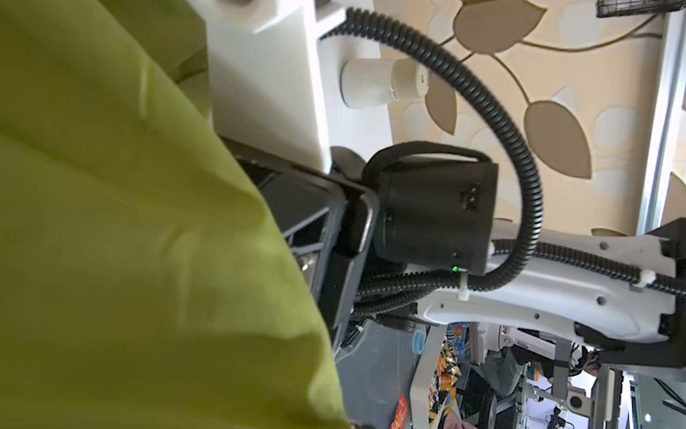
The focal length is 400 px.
> Give me the depth of the surface at (661, 345). Tell me briefly.
Looks like 26 cm.
> What's the distance from my viewpoint to the surface at (635, 196)? Tell me briefly.
It's about 65 cm away.
> Can you tell how far the surface at (413, 114) is from the camera? Tell me briefly.
The surface at (413, 114) sits about 76 cm away.
